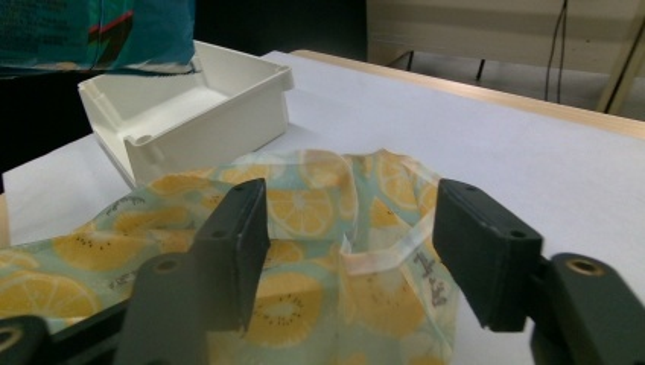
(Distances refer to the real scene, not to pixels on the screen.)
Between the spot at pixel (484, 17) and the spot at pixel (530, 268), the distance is 151.3 centimeters.
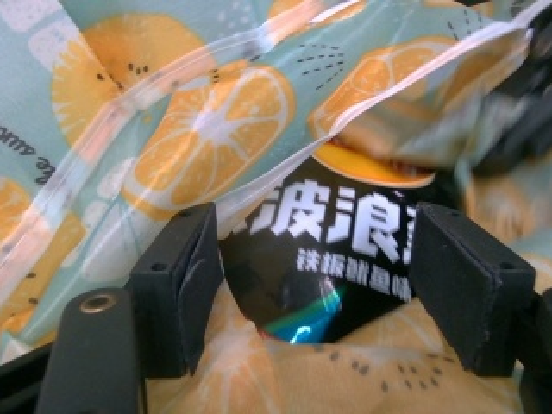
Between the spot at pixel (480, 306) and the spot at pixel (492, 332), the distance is 0.5 centimeters.
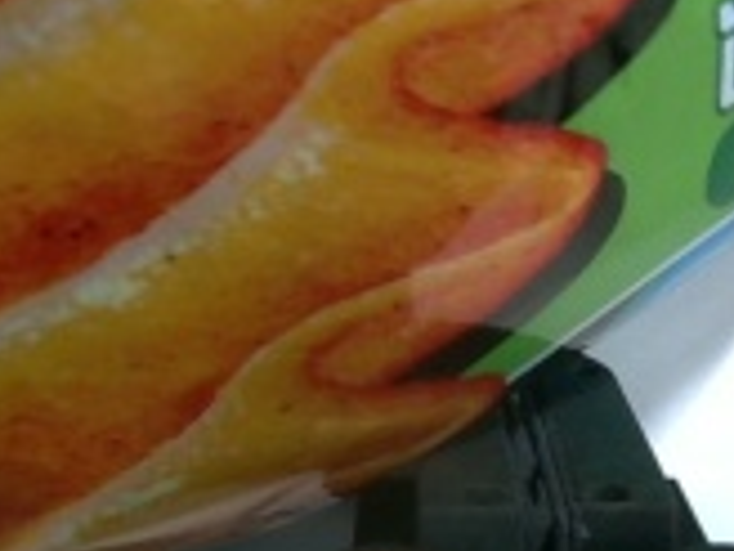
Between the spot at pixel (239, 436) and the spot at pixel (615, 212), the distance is 4.2 centimeters.
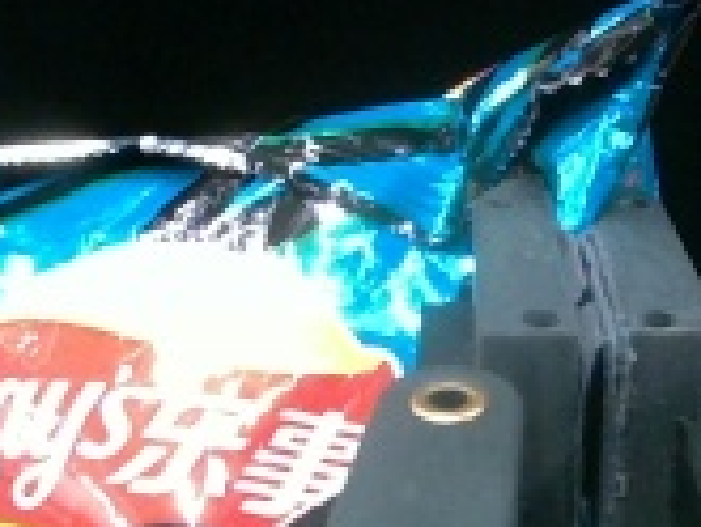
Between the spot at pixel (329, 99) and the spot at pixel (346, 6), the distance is 13.4 centimeters.
